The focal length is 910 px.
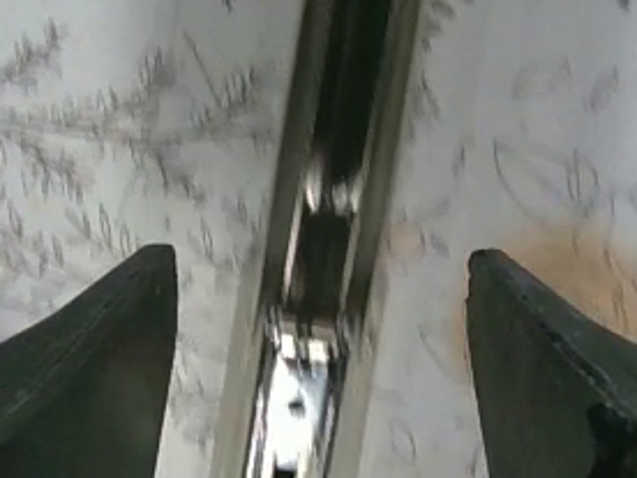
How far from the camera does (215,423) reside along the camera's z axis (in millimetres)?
219

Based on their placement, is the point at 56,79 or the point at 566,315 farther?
the point at 56,79

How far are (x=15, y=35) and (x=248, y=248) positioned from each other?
68 mm

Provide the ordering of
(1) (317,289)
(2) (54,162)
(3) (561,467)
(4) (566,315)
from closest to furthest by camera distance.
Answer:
(3) (561,467), (4) (566,315), (1) (317,289), (2) (54,162)

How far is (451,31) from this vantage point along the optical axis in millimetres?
183

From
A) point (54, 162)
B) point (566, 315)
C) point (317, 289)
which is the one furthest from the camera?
point (54, 162)

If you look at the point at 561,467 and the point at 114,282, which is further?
the point at 114,282

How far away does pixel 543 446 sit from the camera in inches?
3.87

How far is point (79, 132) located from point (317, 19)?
0.059 metres

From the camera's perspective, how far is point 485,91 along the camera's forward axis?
187 mm

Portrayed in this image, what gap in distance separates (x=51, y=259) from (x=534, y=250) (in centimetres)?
10.8

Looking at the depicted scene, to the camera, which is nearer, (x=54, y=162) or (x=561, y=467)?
(x=561, y=467)

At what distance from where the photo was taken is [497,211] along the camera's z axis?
19.6 cm

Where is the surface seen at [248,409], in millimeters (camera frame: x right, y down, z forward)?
(-16, 38, 205)

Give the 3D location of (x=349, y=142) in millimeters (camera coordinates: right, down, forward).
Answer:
(6, -19, 172)

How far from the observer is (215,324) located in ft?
0.689

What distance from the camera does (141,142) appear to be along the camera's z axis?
0.643 ft

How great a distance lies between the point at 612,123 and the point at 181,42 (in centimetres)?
9.2

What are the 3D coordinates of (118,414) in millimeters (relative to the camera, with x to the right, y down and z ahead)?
(-24, 21, 110)

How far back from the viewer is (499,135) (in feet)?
0.624

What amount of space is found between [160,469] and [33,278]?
5.6cm

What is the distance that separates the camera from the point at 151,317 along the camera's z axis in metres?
0.128
